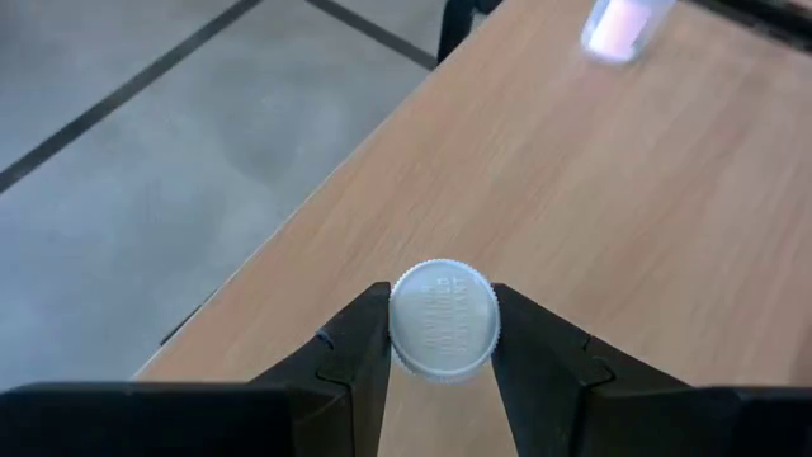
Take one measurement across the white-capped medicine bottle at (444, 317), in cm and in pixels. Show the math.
Real size ≈ 2.7 cm
Edges: (444, 259), (444, 381)
Size in the image = 381 − 259 = 122 px
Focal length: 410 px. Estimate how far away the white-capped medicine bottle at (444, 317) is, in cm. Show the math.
Distance = focal length × real size / size in the image = 410 × 2.7 / 122 = 9.1 cm
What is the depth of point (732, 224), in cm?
17.9
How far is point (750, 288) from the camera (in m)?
0.168
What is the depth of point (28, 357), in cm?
107.6
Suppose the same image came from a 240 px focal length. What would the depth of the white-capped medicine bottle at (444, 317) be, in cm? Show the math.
Distance = focal length × real size / size in the image = 240 × 2.7 / 122 = 5.3 cm
